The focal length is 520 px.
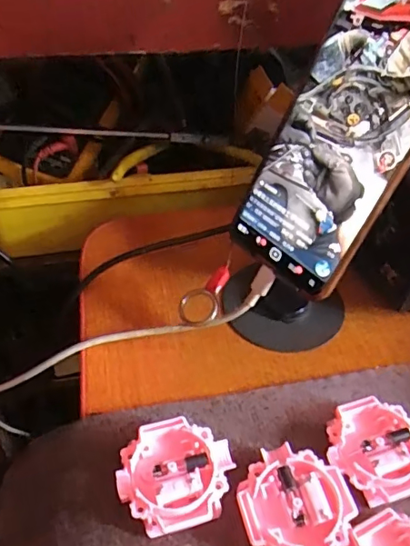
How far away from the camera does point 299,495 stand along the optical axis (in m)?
0.245

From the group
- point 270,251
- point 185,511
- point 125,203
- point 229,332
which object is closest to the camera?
point 185,511

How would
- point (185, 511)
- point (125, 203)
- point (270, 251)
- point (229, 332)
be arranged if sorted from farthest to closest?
point (125, 203)
point (229, 332)
point (270, 251)
point (185, 511)

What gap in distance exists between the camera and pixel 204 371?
1.034ft

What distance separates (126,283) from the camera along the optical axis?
1.192 feet

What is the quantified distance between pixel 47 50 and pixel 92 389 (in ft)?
0.684

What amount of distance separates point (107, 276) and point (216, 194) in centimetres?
13.7

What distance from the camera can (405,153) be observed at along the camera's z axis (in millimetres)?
249

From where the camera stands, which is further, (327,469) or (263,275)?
(263,275)

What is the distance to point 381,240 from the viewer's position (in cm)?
33.8

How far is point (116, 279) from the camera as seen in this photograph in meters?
0.362

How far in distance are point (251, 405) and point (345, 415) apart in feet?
0.173

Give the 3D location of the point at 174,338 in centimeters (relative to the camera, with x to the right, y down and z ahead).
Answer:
(-2.0, 4.2, 33.1)

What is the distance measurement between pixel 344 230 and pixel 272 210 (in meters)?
0.047

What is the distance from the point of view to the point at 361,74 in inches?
10.23

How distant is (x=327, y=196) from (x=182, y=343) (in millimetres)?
130

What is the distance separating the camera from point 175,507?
240 mm

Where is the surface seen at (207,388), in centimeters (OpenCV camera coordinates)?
(0.2, 6.8, 30.6)

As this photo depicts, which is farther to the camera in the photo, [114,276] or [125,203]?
[125,203]

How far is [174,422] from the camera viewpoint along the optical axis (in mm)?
270

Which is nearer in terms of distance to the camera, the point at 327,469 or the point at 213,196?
the point at 327,469

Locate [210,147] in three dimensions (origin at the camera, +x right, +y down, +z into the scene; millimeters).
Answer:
(5, -114, 468)

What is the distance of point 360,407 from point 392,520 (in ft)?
0.194
